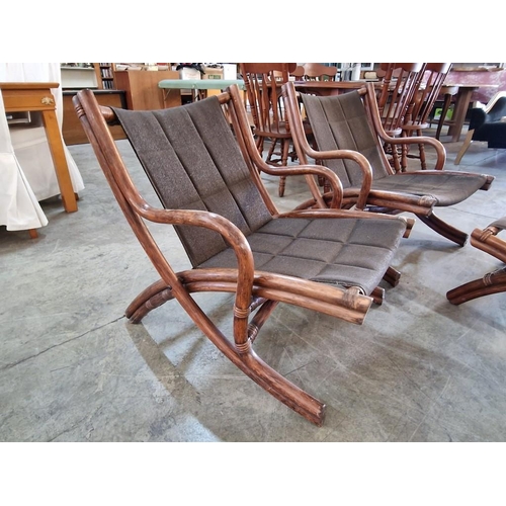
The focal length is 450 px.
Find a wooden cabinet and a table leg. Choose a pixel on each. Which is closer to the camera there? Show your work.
Wooden cabinet: pixel (147, 89), depth ~ 491.4 cm
Table leg: pixel (60, 160), depth ~ 223.6 cm
Depths: 223.6 < 491.4
Answer: table leg
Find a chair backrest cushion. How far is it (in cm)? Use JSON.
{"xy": [195, 169], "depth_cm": 144.7}
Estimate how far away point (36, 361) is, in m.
1.38
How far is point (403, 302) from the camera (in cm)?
161.9
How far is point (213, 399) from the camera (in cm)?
127.8
